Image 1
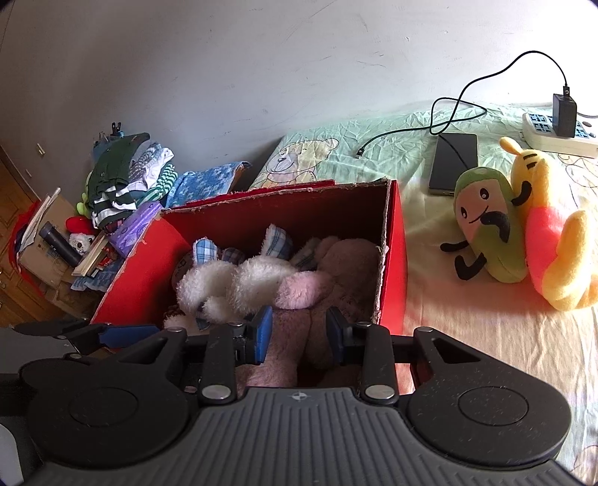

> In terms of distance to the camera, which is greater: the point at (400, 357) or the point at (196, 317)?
point at (196, 317)
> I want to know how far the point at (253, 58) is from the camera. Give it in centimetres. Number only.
53.0
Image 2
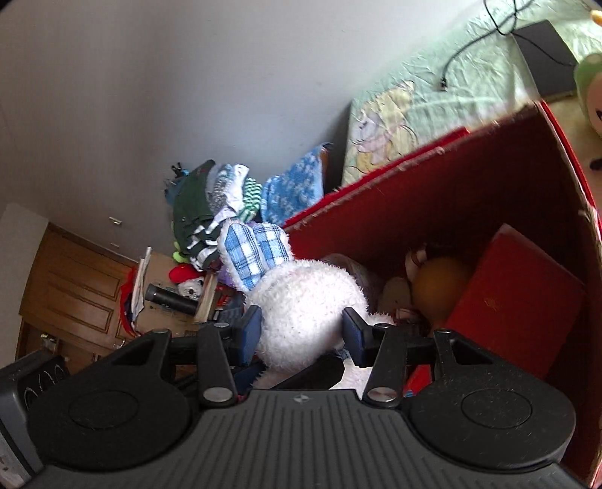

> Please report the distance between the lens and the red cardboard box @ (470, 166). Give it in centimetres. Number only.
14.6
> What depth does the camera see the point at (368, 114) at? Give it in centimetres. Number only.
47.4
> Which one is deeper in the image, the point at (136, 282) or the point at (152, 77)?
point at (136, 282)
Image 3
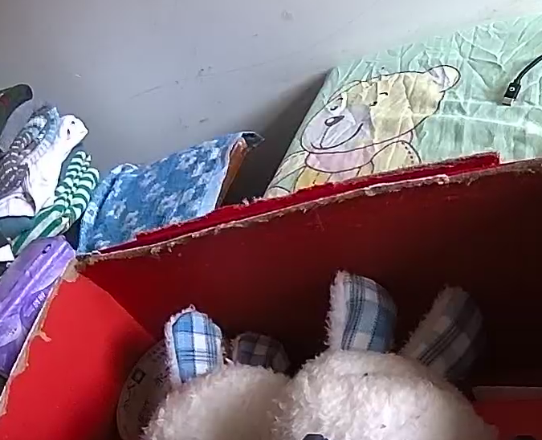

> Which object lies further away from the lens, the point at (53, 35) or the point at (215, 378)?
point at (53, 35)
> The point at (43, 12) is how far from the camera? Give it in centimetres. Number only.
75.5
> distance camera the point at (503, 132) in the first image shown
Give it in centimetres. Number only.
38.0
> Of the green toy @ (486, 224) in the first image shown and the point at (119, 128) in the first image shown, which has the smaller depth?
green toy @ (486, 224) in the first image shown
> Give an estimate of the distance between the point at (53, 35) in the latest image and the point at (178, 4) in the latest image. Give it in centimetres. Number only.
21.5
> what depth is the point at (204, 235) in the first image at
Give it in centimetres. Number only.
34.0
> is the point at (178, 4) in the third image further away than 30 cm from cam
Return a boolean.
True
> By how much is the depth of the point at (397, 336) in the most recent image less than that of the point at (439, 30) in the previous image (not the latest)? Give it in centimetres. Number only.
10.3
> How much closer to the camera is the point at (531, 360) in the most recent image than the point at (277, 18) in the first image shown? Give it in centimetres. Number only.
19.4
